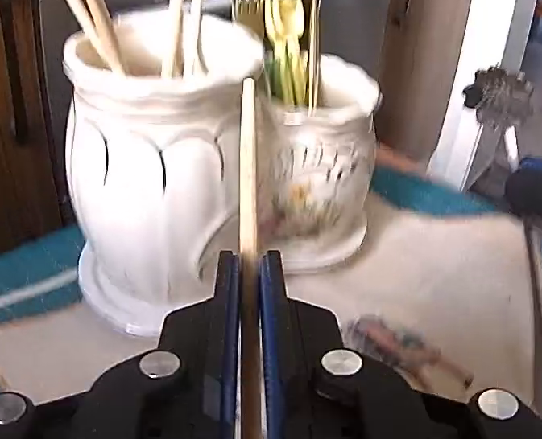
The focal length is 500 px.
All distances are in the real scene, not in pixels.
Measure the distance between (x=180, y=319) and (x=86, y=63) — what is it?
0.456 ft

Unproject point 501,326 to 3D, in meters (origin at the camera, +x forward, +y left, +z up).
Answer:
(0.285, -0.145, -0.071)

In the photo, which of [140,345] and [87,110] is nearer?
[87,110]

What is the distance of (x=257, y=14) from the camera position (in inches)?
10.72

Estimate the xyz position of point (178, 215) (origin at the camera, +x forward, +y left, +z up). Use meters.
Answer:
(0.198, 0.037, 0.001)

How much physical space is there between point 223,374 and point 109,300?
0.603 feet

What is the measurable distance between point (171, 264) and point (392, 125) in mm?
860

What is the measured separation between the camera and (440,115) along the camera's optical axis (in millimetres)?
1215

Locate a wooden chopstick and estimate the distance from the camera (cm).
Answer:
[249,169], 14.7 cm

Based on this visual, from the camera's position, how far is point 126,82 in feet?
0.546

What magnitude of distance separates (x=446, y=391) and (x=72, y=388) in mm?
196

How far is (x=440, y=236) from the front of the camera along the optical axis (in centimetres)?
35.1

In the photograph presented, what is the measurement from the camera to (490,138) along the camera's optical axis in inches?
52.25

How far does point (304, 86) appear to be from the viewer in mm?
282

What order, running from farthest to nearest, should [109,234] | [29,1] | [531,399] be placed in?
[29,1] > [531,399] > [109,234]

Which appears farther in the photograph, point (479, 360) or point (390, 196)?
point (390, 196)

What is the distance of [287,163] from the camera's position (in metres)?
0.239

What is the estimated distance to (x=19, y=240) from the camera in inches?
17.78
